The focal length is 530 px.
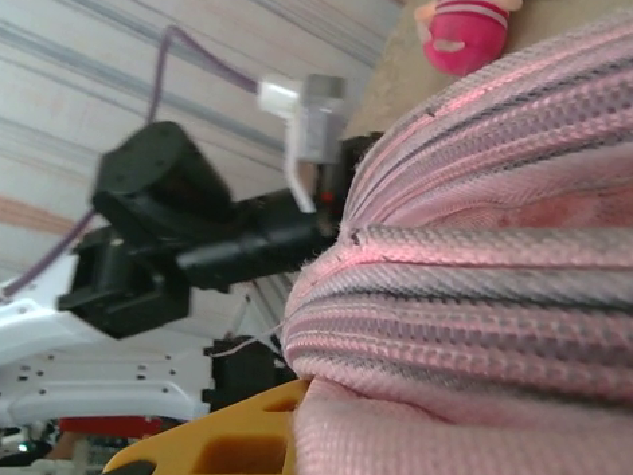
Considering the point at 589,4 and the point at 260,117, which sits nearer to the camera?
the point at 589,4

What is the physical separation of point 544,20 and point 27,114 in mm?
625

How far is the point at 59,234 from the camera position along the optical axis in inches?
29.78

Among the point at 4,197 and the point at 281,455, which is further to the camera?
the point at 4,197

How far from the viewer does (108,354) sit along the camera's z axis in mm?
532

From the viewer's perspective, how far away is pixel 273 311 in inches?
31.97

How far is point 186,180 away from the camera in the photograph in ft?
1.01

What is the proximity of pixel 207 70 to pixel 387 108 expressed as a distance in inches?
10.22

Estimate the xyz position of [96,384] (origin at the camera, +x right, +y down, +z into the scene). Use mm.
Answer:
(-207, 138, 509)

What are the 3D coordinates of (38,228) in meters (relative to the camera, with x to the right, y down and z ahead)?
(-0.387, -0.013, 0.742)

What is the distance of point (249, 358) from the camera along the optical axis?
564 mm

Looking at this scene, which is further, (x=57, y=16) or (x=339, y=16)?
(x=339, y=16)

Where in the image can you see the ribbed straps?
(547, 293)

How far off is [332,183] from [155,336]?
64.2 centimetres

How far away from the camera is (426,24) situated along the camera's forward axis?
21.26 inches

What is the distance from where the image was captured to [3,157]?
69.0cm

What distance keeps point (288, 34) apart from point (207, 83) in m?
0.14

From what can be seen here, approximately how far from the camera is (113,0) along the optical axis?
662 millimetres
